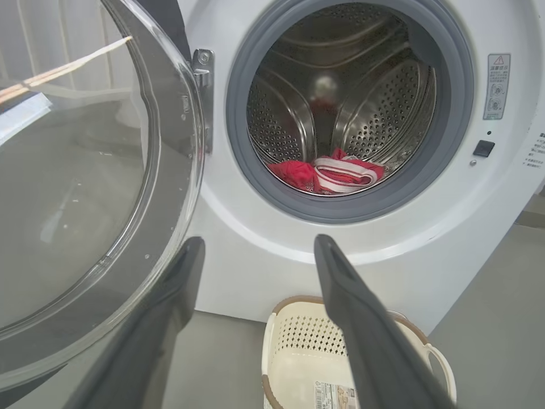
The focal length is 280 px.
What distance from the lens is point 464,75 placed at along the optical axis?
366 mm

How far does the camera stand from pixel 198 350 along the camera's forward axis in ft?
1.850

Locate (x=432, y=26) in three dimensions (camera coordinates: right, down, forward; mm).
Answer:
(194, -216, 343)

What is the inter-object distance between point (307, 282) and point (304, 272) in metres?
0.028

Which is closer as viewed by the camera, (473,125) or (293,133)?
(473,125)

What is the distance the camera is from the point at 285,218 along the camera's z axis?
1.634ft

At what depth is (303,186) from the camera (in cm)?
55.6

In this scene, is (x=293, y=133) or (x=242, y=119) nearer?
(x=242, y=119)

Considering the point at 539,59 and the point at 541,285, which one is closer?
the point at 539,59

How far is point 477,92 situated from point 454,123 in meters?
0.045

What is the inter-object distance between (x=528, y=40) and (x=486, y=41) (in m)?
0.047

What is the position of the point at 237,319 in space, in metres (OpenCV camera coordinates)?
(-0.084, 0.278, 0.643)

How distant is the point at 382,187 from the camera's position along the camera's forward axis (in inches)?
19.17

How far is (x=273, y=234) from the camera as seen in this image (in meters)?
0.514

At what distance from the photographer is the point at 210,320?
0.631 meters

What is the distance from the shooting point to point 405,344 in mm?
59

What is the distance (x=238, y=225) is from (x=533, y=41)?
475mm

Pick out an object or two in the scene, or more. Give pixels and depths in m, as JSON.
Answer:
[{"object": "steel drum", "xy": [344, 96], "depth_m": 0.722}, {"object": "clothes", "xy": [326, 174], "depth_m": 0.567}]
